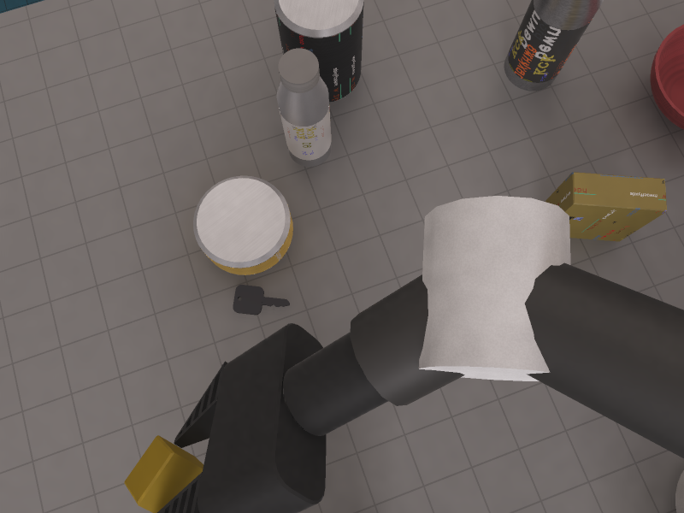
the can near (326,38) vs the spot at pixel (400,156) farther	the spot at pixel (400,156)
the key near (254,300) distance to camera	51.4 centimeters
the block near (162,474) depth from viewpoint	36.0 centimeters
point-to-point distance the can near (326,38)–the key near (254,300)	23.0 centimeters
